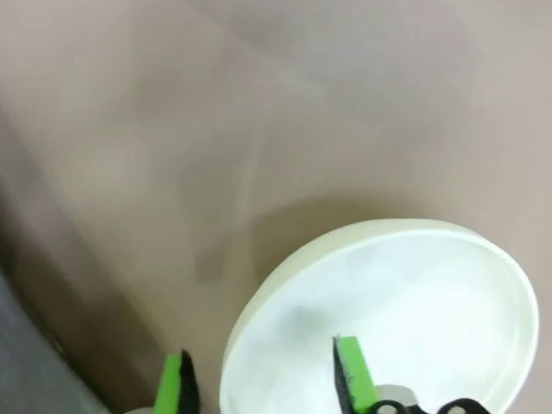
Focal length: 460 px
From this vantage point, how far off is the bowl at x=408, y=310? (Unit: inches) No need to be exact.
Approximately 6in.
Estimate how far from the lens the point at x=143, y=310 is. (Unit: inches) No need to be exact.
Approximately 7in.
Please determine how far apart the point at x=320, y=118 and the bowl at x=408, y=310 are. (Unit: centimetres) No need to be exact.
Approximately 8cm.
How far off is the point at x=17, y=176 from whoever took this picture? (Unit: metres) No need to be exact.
Approximately 0.14m.
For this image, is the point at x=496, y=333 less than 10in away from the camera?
Yes.
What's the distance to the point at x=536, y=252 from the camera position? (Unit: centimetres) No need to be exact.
Approximately 21cm.
